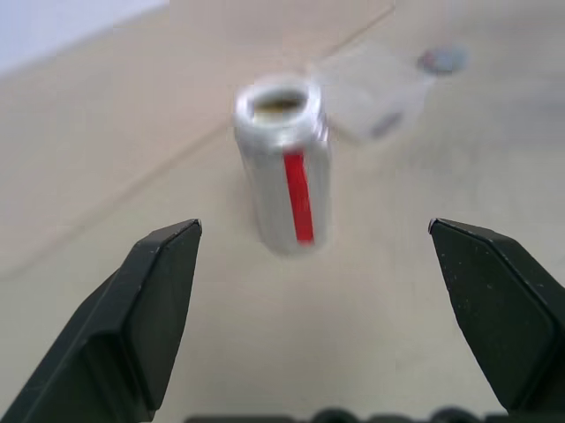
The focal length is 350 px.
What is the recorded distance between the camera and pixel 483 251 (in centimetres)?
7.9

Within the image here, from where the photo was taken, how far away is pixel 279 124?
0.558ft

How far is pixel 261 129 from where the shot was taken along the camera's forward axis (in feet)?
0.558

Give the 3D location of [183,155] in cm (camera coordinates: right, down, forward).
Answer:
(-8.9, -5.1, 31.1)

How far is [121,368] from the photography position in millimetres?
61

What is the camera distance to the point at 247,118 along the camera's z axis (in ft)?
0.574

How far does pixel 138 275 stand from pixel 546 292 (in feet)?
0.253

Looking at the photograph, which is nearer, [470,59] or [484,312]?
[484,312]

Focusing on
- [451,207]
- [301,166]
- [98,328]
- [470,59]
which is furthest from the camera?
[470,59]

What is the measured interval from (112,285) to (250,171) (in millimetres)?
132

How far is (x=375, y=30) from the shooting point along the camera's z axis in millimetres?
416

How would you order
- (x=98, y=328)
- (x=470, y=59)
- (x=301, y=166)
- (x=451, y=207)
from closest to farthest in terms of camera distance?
(x=98, y=328) → (x=301, y=166) → (x=451, y=207) → (x=470, y=59)

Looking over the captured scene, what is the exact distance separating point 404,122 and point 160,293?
11.54 inches

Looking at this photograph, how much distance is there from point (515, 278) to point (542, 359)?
1.5 cm

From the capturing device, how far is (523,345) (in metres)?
0.066

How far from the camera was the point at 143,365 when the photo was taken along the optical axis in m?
0.063

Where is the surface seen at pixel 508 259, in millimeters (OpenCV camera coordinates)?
(47, 10, 72)

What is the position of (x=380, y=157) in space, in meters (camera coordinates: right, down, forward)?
(0.081, -0.046, 0.288)

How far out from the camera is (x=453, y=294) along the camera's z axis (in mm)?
92

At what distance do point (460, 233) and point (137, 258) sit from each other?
0.256ft

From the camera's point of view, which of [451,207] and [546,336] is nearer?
[546,336]

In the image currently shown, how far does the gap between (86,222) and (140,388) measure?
0.244 meters

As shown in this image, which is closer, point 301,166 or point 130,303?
point 130,303
